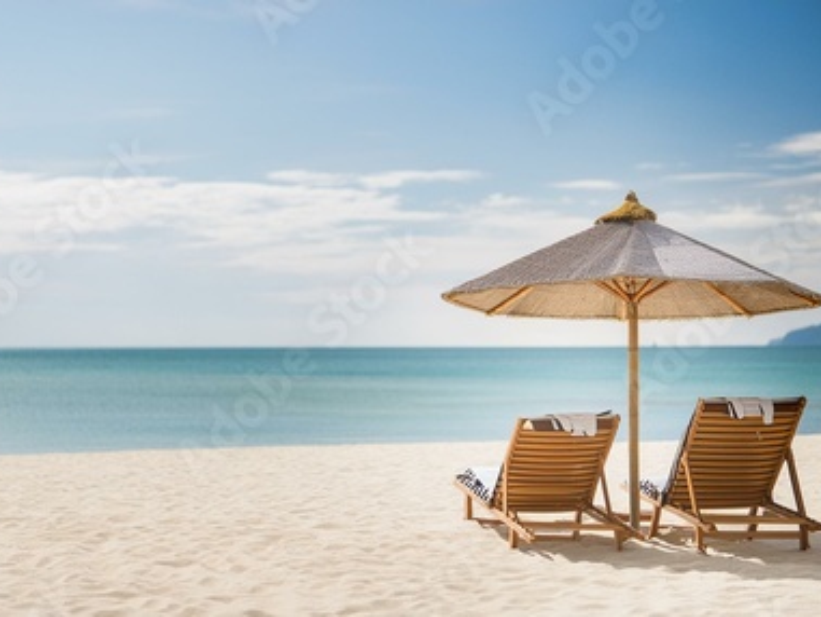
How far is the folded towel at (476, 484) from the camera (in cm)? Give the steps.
Edges: (456, 476), (499, 476)
Physical span ≈ 24.7 cm
Span in the image = 499 − 456 = 43 px
Focal length ≈ 1070 px
Distance from the camera = focal length × physical span ÷ span in the image = 1070 × 24.7 ÷ 43 = 614.6 cm
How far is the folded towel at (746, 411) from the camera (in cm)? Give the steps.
Edges: (727, 407), (774, 412)
Physical span ≈ 23.3 cm
Span in the image = √((774 − 727)² + (412 − 407)²) = 47 px
Distance from the camera = focal length × physical span ÷ span in the image = 1070 × 23.3 ÷ 47 = 530.4 cm
